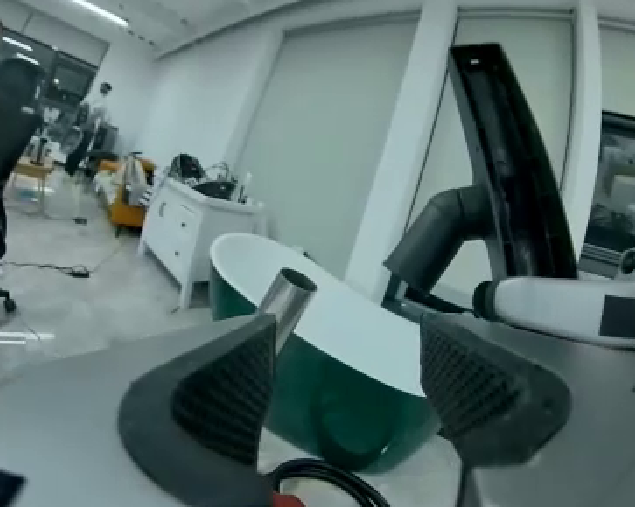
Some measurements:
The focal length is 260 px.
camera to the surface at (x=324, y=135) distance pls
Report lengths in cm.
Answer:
187.2 centimetres.
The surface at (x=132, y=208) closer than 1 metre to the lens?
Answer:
No.
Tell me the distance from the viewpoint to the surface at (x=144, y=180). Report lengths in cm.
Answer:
259.8 centimetres.
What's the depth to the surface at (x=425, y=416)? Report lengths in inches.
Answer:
32.7 inches.
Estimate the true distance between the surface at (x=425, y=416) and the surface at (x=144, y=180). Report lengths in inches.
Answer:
123.9 inches.
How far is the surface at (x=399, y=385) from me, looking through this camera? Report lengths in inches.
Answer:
32.0 inches.
